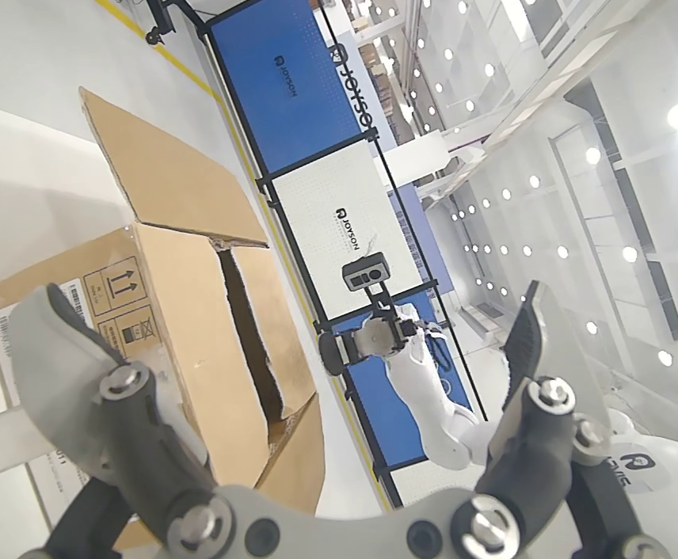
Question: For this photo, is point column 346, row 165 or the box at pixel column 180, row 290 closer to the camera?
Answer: the box at pixel column 180, row 290

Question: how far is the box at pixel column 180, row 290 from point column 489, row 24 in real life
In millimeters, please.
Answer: approx. 5949 mm

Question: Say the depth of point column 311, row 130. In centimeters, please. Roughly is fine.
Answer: approx. 325 cm

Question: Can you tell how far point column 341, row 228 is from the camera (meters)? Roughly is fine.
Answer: approx. 3.31 m

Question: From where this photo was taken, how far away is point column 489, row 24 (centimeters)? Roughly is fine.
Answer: approx. 474 cm

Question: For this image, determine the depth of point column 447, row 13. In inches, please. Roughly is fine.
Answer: approx. 214 in

